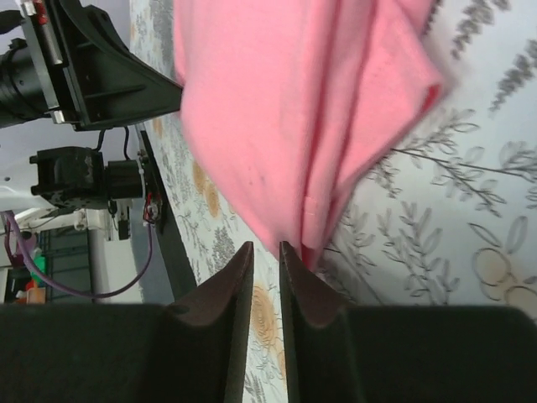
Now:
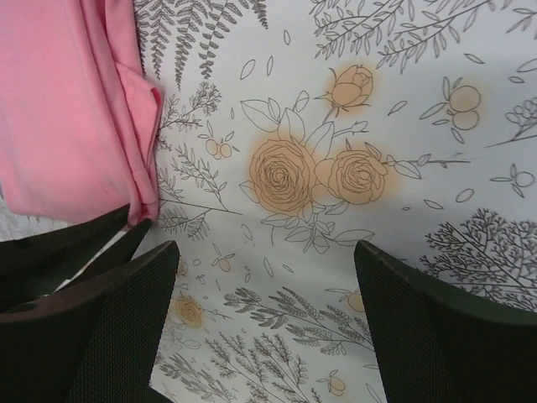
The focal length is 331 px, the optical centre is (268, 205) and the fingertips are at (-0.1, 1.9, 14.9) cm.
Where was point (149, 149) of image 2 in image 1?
[355, 174]
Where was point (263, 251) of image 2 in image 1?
out of view
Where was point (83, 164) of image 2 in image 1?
[242, 128]
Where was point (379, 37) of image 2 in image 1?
out of view
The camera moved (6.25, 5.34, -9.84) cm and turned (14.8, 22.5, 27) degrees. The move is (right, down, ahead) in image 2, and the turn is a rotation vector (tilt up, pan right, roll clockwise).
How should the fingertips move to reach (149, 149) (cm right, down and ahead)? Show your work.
Match in image 1: (355, 174)
Lens distortion: small
Without the rotation = (355, 174) rotated by (-14.8, -22.5, -27) degrees = (224, 252)
Shift in y = 252 - 149 = 103 px
Pixels from centre = 252 - 205 = 47 px
Depth = (focal length · move down - pixels from centre · move ahead) / shift = (331 · 5.34 - 47 · (-9.84)) / 103 = (1767.54 - (-462.48)) / 103 = 2230.02 / 103 = 21.7 cm
Right of the camera = (x - centre x) · depth / focal length = (149 - 268) · 21.7 / 331 = -7.8 cm
Down from the camera = (y - centre y) · depth / focal length = (149 - 205) · 21.7 / 331 = -3.7 cm
Offset = (right, down, depth) - fingertips = (-7.8, -3.7, 21.7) - (-0.1, 1.9, 14.9) = (-7.7, -5.6, 6.8) cm
Between the fingers? no
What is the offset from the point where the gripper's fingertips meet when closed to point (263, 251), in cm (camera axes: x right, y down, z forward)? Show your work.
Match in image 1: out of view, so can't triangulate
Estimated depth ≈ 19.6 cm
Right of the camera = (x - centre x) · depth / focal length = (263 - 268) · 19.6 / 331 = -0.3 cm
Down from the camera = (y - centre y) · depth / focal length = (251 - 205) · 19.6 / 331 = 2.7 cm
Offset = (right, down, depth) - fingertips = (-0.3, 2.7, 19.6) - (-0.1, 1.9, 14.9) = (-0.2, 0.8, 4.7) cm
Between the fingers? no
